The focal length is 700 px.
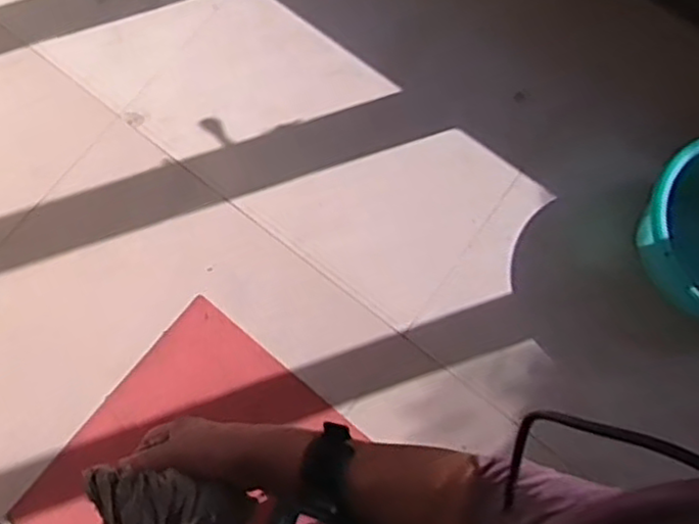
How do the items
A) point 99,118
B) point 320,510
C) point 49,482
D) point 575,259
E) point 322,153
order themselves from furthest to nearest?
point 322,153 > point 575,259 > point 99,118 > point 49,482 > point 320,510

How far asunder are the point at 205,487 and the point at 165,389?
33.50 inches

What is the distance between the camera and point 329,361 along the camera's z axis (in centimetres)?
145.0

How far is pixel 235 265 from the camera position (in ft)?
4.76

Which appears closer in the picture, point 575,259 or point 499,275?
point 499,275

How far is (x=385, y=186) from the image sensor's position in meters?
1.62

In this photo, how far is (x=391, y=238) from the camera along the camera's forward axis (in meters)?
1.63

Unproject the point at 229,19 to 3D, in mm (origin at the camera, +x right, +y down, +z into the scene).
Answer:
(-272, -551, 1521)

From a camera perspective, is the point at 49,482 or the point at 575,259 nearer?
the point at 49,482

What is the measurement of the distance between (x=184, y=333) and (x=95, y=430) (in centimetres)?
26.0

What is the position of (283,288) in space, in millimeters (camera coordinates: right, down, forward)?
(-143, 54, 1464)

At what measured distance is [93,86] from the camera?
1.44 metres

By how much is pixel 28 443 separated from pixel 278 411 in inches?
19.76

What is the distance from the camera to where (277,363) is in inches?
56.83

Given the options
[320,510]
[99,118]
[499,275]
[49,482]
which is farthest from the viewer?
[499,275]

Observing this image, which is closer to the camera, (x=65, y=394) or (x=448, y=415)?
(x=65, y=394)

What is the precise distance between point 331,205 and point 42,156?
66.8cm

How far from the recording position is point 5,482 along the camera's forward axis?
4.173 feet

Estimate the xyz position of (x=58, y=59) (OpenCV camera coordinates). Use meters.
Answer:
(-0.646, -0.450, 1.431)

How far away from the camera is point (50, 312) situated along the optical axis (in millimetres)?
1355

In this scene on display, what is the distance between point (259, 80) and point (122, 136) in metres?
0.34

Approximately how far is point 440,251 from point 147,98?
29.12 inches

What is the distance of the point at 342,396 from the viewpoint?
145.4 centimetres
